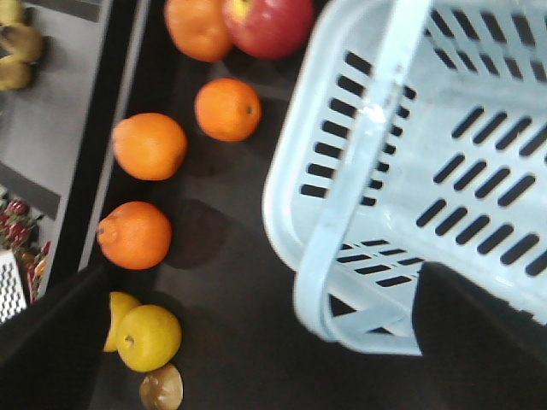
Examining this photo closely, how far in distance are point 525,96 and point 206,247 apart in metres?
0.387

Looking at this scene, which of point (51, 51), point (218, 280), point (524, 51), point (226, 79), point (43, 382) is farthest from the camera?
point (51, 51)

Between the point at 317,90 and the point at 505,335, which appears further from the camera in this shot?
the point at 317,90

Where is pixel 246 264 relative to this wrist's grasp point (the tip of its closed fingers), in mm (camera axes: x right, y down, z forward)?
(-22, 61, 384)

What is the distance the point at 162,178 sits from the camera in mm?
575

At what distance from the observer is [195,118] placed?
23.43 inches

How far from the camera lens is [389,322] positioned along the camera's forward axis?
239 millimetres

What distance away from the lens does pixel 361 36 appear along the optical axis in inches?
11.10

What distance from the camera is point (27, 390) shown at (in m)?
0.073

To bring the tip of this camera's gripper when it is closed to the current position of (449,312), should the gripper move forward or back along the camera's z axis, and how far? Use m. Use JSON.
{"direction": "back", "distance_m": 0.024}

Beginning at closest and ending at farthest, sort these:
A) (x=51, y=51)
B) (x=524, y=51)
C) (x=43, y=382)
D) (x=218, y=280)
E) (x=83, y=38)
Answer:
(x=43, y=382), (x=524, y=51), (x=218, y=280), (x=83, y=38), (x=51, y=51)

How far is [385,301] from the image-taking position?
0.248 m

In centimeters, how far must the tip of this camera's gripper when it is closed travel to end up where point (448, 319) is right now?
4.8

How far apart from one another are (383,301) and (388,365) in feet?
0.551

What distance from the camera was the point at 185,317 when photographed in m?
0.567

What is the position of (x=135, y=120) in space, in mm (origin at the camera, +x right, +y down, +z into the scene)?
(-167, -87, 550)

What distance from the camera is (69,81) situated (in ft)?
2.810

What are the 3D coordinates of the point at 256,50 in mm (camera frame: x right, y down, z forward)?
(-8, -143, 442)

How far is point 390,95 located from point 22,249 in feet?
3.042

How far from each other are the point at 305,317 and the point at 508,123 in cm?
26.3

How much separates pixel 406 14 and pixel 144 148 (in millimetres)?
444

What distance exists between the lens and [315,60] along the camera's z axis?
27.3 cm

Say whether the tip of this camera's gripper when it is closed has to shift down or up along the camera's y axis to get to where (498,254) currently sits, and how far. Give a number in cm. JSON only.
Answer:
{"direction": "down", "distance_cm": 2.2}

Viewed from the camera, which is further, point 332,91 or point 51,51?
point 51,51

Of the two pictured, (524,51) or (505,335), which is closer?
(505,335)

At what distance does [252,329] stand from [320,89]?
313mm

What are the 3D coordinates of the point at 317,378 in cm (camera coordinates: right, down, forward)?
(5.3, 19.1, 42.7)
